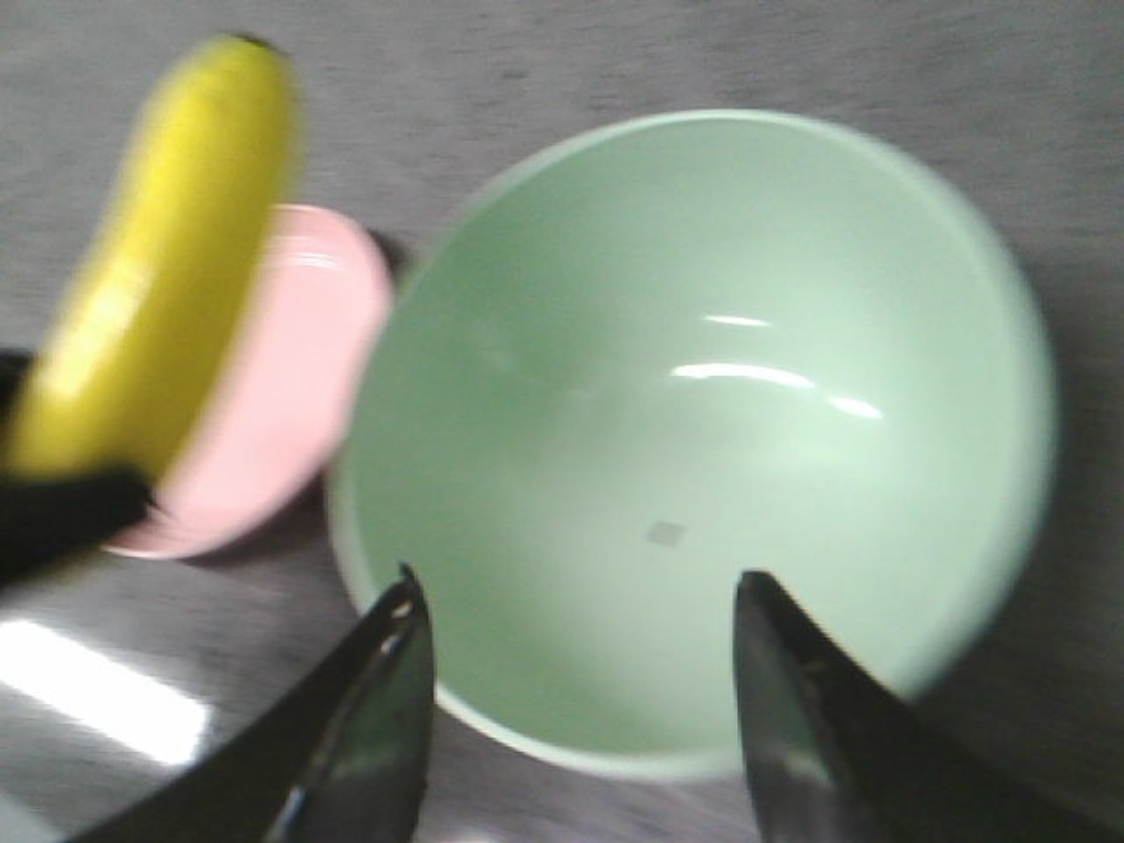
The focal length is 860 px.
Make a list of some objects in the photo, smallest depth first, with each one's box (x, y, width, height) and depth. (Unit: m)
- green bowl: [330, 111, 726, 669], 0.329 m
- pink plate: [107, 205, 286, 353], 0.436 m

